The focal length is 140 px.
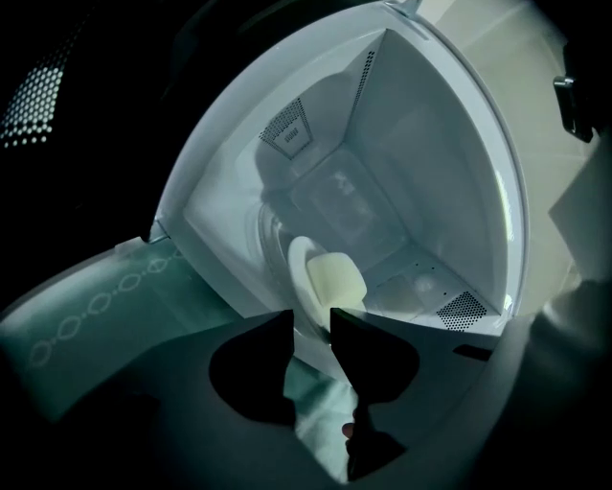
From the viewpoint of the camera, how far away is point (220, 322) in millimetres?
104

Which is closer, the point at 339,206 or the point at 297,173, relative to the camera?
the point at 297,173

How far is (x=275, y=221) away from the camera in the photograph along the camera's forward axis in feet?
0.577

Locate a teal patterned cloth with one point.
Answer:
(106,301)

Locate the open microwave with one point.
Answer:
(420, 142)

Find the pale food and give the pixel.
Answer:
(335, 279)

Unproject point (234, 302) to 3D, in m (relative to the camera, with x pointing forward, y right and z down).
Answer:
(0.100, -0.055, 0.044)

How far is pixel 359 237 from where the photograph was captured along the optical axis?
0.339 meters

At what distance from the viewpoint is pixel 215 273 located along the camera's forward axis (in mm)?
93

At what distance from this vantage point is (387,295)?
24.4cm

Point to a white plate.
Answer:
(297,271)

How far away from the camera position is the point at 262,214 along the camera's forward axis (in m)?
0.167

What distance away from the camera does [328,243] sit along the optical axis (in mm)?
345

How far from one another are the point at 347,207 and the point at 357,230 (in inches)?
2.42

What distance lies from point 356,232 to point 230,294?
0.305 m

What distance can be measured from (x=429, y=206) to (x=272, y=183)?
0.814ft

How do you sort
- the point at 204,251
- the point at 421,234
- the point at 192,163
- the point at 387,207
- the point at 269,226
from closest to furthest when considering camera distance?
the point at 192,163 < the point at 204,251 < the point at 269,226 < the point at 421,234 < the point at 387,207

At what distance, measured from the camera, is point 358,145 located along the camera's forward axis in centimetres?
22.1

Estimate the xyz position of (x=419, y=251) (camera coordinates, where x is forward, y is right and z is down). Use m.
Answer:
(0.265, 0.244, 0.016)

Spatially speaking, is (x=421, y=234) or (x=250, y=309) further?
(x=421, y=234)

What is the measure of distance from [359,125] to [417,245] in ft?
0.890
